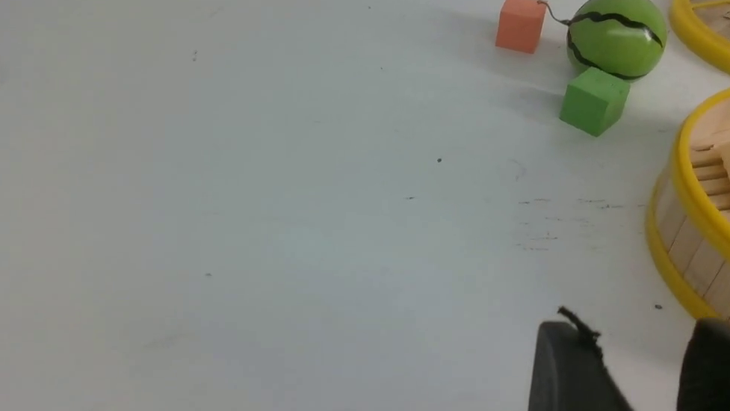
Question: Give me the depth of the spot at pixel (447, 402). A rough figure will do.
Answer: It's roughly 35cm from the lens.

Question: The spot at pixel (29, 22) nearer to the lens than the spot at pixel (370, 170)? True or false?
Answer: False

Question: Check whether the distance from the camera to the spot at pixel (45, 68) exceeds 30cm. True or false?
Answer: True

